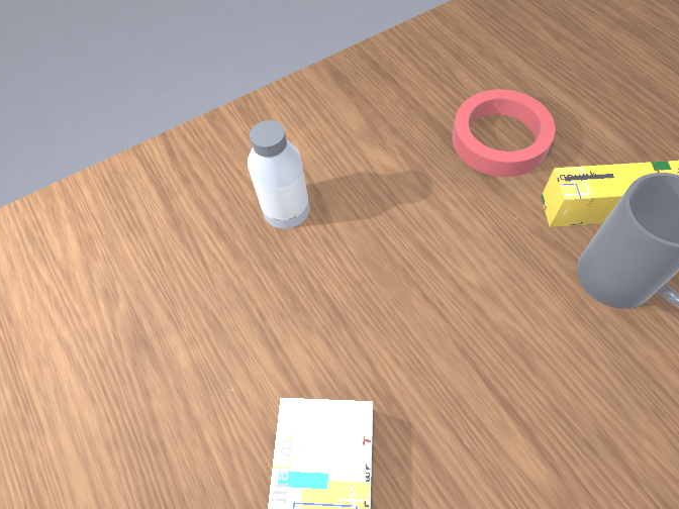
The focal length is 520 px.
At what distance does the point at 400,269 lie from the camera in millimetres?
495

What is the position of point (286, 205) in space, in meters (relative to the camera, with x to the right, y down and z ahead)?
(-0.050, -0.047, 0.492)

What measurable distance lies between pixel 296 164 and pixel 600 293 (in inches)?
11.59

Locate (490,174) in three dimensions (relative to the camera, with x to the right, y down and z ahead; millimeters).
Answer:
(159, -85, 543)

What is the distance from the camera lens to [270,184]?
46.2cm

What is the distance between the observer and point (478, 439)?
16.29 inches

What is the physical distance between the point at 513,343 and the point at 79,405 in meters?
0.380

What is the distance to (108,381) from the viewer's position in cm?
45.6

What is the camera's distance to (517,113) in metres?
0.575

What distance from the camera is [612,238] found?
41.1 centimetres

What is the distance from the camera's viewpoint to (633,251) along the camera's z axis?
15.59 inches

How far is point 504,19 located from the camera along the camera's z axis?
2.190 ft

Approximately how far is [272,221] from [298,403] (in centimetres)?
19.0

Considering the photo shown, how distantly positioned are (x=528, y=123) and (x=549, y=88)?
2.70 inches

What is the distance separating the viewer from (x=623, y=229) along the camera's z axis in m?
0.394

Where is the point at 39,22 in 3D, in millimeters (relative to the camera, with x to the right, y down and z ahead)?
(-1135, -879, 1974)

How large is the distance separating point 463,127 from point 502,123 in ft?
0.204
